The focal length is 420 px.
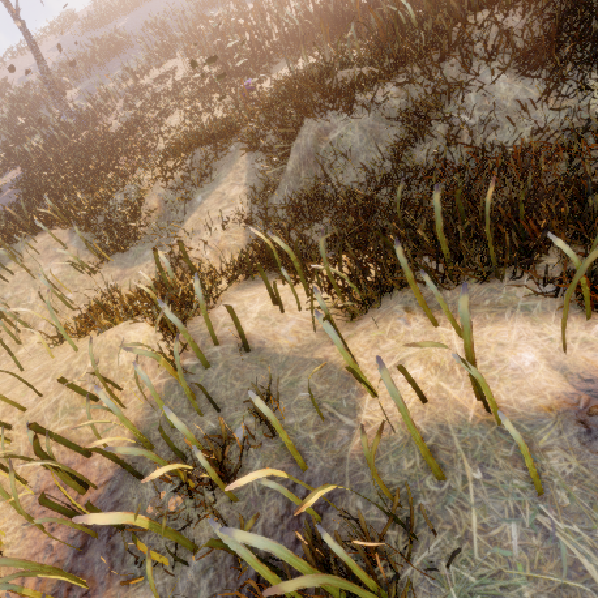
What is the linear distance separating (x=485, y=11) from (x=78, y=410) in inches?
335

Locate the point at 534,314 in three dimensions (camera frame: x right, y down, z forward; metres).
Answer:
(1.93, 0.12, 3.54)

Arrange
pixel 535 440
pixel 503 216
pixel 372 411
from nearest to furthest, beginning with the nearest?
1. pixel 535 440
2. pixel 372 411
3. pixel 503 216

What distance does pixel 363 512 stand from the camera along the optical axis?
2.98m

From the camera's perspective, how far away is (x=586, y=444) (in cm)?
262

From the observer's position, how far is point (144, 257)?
374 inches

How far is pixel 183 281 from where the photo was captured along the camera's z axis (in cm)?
730

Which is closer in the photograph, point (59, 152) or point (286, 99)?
point (286, 99)

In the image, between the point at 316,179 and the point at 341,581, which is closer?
the point at 341,581

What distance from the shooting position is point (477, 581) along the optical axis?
2.32m

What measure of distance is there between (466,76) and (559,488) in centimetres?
603

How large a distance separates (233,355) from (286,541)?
7.76 ft

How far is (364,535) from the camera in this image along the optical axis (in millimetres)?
2696

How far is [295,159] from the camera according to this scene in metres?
8.26

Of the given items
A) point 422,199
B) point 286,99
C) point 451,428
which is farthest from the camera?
point 286,99

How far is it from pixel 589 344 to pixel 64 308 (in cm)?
1003

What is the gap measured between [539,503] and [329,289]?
3529 millimetres

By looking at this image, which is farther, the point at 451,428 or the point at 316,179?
the point at 316,179

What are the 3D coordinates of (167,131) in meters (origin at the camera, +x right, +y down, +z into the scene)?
(-4.64, -5.91, 14.40)

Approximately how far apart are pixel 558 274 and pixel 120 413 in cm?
429

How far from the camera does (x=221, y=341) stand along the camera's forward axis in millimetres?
5373

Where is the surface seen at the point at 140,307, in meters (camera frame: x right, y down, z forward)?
(-2.39, 0.12, 6.14)

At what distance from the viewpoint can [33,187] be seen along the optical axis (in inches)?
599
